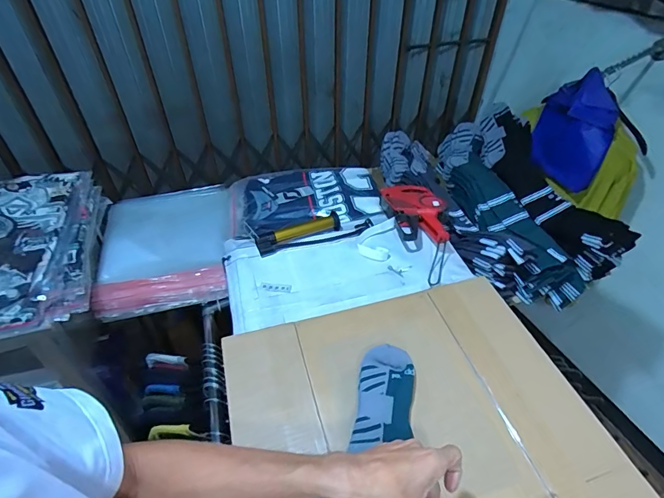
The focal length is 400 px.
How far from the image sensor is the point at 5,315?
1.990ft

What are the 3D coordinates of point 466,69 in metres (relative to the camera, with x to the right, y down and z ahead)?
(0.660, -0.880, 1.954)

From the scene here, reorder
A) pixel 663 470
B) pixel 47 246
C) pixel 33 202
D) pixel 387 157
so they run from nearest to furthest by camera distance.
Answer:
pixel 47 246, pixel 33 202, pixel 387 157, pixel 663 470

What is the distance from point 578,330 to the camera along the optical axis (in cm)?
161.2

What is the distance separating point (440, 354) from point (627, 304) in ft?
3.974

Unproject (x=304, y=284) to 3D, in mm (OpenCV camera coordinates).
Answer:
(-53, 69, 781)

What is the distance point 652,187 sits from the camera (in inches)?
53.68

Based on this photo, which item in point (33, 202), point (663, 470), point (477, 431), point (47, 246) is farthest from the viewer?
point (663, 470)

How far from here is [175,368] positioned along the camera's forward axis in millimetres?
936

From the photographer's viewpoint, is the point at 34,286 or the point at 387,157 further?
the point at 387,157

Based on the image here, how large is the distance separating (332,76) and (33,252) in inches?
64.13

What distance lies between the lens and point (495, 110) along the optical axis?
111.0 cm

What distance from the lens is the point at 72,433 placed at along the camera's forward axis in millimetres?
334

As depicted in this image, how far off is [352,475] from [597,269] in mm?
822

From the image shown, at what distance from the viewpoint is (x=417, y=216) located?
882 mm

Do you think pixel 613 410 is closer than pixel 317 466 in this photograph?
No

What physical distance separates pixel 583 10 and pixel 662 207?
0.798 m

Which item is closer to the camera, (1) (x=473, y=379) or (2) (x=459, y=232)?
(1) (x=473, y=379)

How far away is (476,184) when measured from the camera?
1.069 metres

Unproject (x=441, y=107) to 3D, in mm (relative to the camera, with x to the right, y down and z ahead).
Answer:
(576, -747, 2104)

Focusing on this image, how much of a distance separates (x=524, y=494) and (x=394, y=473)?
0.749 feet

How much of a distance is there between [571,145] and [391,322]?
0.993 meters

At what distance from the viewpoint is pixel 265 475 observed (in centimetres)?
40.2
